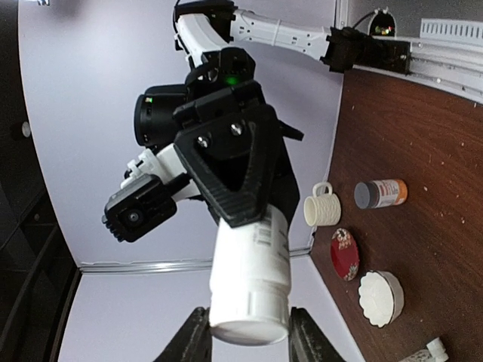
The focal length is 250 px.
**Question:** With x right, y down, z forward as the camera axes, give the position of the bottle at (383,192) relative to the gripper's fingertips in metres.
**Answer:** (0.252, -0.045, 0.341)

